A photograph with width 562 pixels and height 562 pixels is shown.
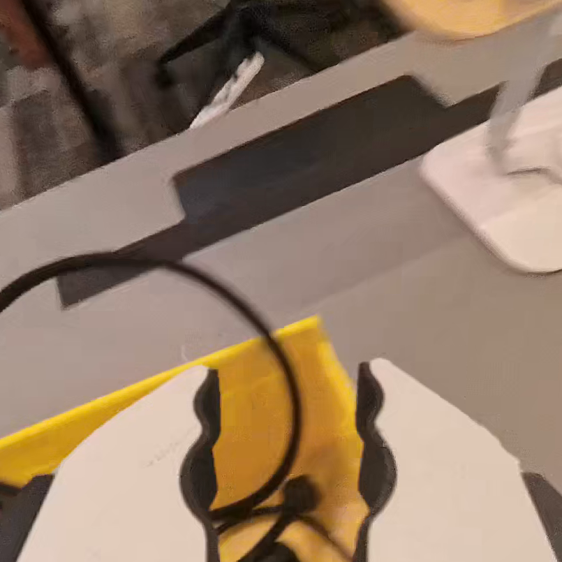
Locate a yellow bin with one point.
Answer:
[25, 452]

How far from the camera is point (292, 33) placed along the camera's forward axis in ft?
7.49

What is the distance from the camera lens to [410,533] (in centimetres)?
7.5

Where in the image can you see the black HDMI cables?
[294, 386]

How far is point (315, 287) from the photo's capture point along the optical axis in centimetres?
43.9

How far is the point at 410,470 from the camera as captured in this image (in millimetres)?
88

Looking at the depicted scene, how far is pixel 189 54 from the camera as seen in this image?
2.39 meters

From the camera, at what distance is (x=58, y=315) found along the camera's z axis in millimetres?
494

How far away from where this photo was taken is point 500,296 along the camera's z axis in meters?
0.39

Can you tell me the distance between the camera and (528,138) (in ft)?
1.58
